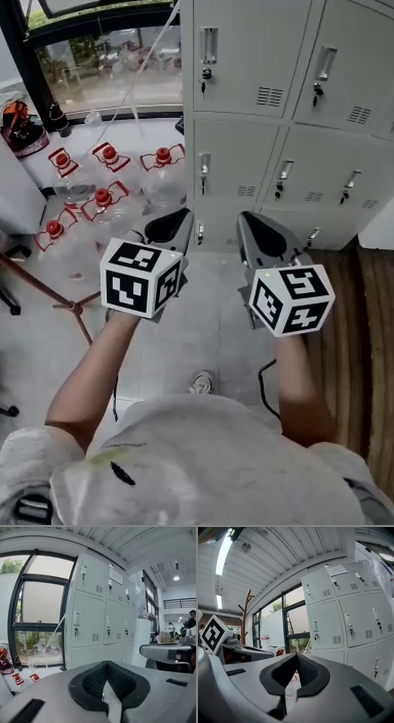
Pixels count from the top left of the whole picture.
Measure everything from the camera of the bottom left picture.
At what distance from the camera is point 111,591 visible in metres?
0.66

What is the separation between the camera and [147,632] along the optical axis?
3.366 ft

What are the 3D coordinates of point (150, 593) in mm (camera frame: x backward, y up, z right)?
(-3165, 2006, 3117)

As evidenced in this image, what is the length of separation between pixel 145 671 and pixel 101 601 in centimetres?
61.1

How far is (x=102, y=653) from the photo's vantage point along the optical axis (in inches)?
24.14

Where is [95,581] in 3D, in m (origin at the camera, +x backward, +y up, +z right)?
(-0.568, 0.399, -0.031)

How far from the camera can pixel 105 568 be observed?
0.62 metres

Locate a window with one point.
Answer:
(38, 604)

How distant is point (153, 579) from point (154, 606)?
202.0 centimetres

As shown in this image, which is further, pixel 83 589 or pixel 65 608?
pixel 65 608

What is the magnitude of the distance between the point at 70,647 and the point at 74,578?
1.794 ft

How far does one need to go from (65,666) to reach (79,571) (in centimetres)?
135.2

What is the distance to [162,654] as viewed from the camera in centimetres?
8.2

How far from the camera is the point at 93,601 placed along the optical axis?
567mm

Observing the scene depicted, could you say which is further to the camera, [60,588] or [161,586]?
[161,586]

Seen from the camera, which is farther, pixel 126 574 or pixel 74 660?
pixel 126 574

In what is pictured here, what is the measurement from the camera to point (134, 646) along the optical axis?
3.001 feet

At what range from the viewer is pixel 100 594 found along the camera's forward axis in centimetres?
59.8
